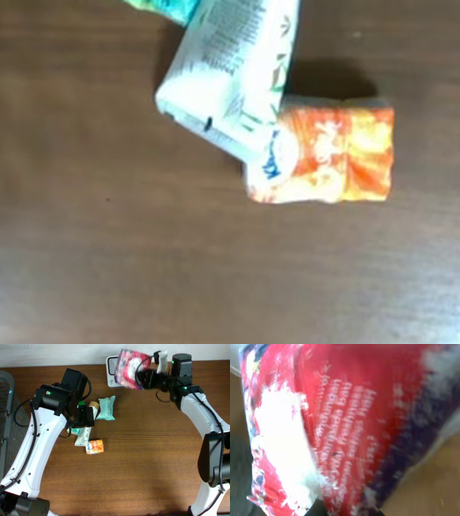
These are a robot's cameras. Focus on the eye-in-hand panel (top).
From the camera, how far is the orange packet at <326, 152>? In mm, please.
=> 290 mm
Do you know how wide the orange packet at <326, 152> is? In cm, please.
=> 6 cm
